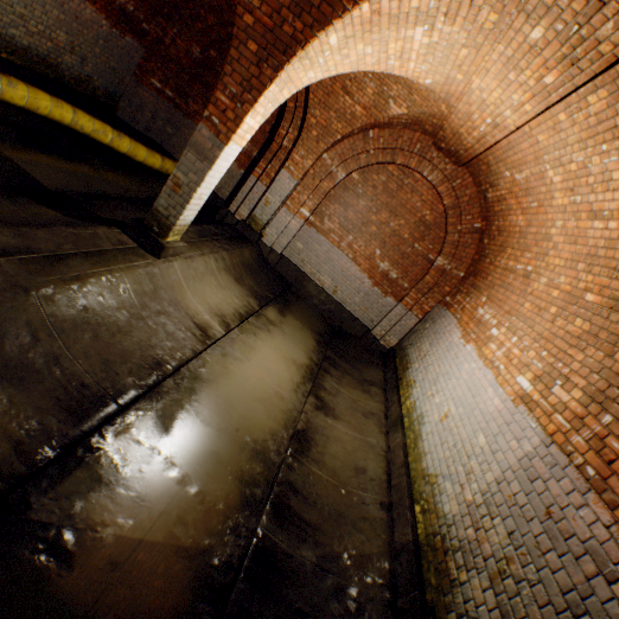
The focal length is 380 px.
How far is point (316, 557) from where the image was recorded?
346 cm

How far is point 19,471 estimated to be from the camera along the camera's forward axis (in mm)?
2384

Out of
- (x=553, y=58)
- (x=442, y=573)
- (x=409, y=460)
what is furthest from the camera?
(x=409, y=460)

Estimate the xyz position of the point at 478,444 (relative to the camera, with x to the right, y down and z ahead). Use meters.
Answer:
(1.87, 1.51, 4.25)

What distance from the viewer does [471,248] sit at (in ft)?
30.0

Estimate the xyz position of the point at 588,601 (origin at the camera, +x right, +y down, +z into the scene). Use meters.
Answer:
(1.67, 1.76, 2.28)

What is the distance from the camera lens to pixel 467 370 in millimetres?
5722

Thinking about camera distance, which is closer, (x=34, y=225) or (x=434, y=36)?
(x=34, y=225)

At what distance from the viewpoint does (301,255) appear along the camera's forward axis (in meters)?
10.3

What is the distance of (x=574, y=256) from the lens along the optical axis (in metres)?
4.68

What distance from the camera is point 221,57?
9895 millimetres

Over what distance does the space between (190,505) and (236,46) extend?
16.4 ft

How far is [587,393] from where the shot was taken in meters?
3.46

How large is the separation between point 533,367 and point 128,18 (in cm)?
1044

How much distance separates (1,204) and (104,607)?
453 cm

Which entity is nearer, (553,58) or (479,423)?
(553,58)

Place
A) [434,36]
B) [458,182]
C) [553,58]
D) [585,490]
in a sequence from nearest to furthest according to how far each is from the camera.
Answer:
[585,490]
[553,58]
[434,36]
[458,182]

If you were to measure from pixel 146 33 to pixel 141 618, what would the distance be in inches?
445

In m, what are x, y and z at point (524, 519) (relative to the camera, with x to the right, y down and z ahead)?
(1.72, 1.70, 3.06)

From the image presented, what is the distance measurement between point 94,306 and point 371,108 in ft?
22.0

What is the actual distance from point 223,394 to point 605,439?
3812 millimetres

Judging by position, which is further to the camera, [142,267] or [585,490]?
[142,267]

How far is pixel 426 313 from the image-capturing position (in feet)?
32.0
